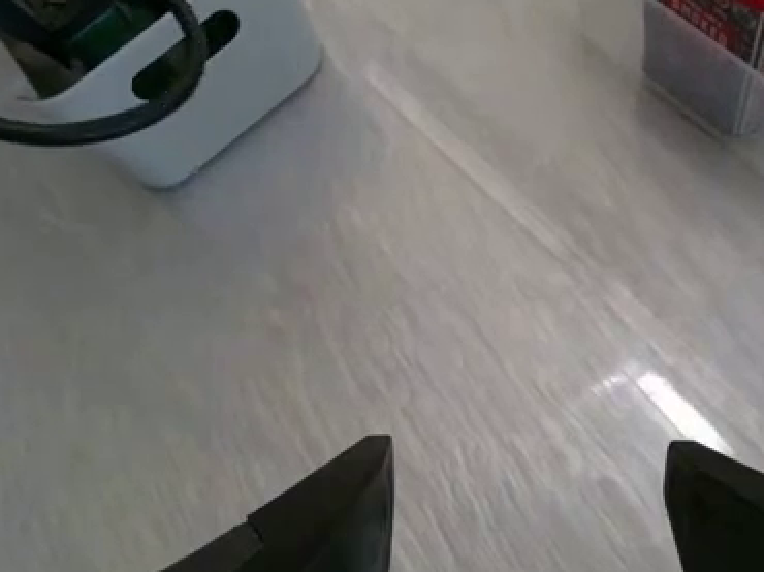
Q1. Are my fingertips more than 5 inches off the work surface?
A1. Yes

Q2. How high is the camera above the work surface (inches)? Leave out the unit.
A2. 10.9

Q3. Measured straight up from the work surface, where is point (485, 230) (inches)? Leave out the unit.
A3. 0.0

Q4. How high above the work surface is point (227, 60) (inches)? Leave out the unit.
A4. 2.1

